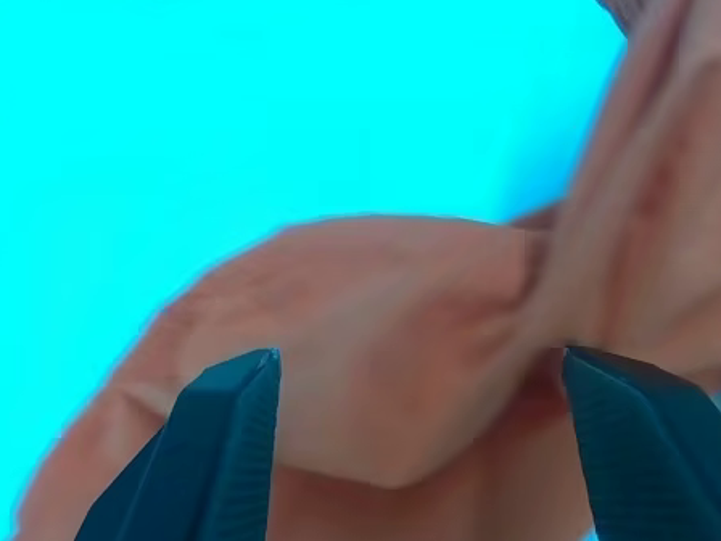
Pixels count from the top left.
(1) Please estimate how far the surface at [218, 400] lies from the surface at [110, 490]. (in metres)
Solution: 0.016 metres.
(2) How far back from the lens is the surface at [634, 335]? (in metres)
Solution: 0.107 metres.
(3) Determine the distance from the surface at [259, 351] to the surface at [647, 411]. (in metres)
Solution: 0.056 metres.
